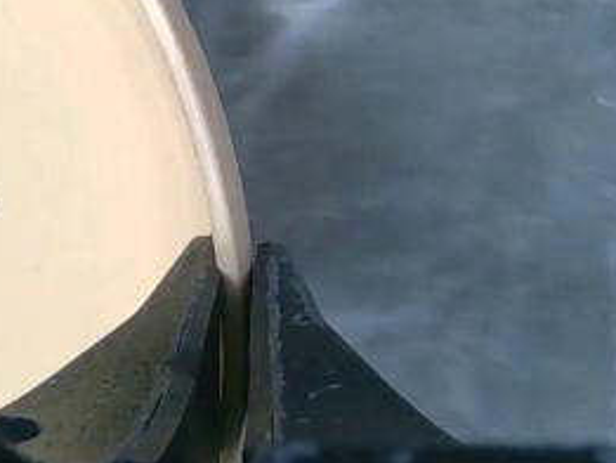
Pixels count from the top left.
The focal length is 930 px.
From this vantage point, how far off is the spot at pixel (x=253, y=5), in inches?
Roughly 12.6in.
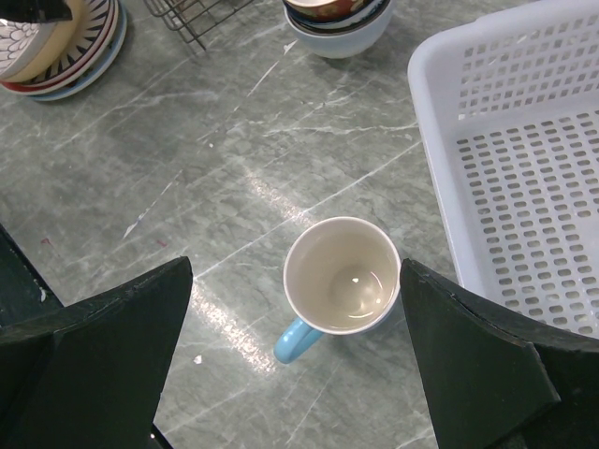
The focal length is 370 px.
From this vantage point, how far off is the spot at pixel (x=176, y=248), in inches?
Roughly 16.2in.
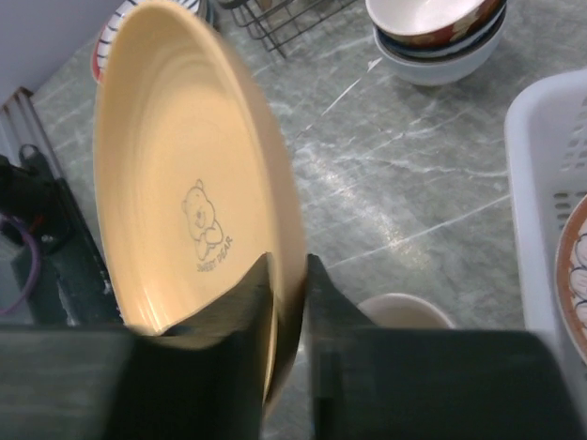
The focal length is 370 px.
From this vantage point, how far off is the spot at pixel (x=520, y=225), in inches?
Roughly 8.6in.
